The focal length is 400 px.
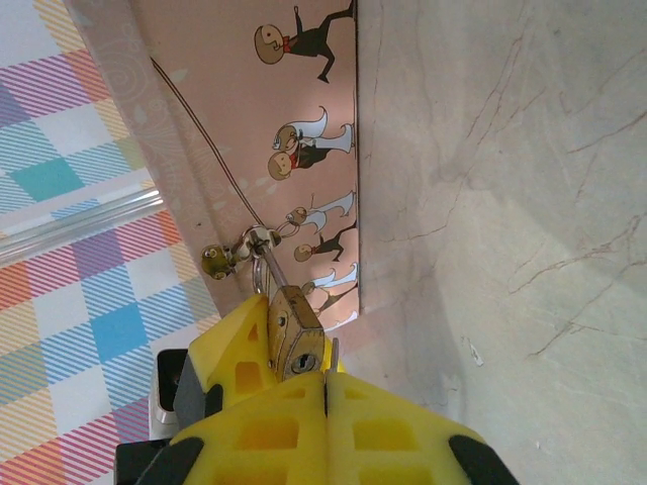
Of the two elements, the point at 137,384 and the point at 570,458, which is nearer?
the point at 570,458

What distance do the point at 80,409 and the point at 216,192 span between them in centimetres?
68.6

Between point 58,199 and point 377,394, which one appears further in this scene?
point 58,199

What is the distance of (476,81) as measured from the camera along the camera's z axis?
10.1cm

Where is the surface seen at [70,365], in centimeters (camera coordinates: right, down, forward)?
(-43.7, 21.3, 69.2)

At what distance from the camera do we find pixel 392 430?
0.234 feet

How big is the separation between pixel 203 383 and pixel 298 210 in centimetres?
8.8

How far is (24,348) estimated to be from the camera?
69.9cm

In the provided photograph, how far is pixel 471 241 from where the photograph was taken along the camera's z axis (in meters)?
0.129

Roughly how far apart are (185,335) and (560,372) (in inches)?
27.66

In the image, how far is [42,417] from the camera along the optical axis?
25.65 inches

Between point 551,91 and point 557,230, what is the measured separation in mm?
33

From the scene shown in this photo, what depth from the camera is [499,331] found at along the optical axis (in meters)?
0.133

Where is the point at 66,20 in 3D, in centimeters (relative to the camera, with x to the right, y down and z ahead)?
(-32.6, -28.8, 50.8)

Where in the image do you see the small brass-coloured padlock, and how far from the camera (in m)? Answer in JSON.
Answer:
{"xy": [293, 344], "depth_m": 0.135}

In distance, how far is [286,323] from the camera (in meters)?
0.140

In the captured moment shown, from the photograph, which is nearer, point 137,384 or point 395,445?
point 395,445

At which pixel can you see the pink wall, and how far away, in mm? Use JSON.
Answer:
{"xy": [204, 118], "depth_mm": 135}

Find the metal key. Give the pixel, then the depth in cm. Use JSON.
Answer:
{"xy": [334, 352], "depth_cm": 15.8}

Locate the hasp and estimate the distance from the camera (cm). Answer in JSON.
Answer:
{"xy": [237, 253], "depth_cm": 17.6}

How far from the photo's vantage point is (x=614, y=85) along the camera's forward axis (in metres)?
0.071
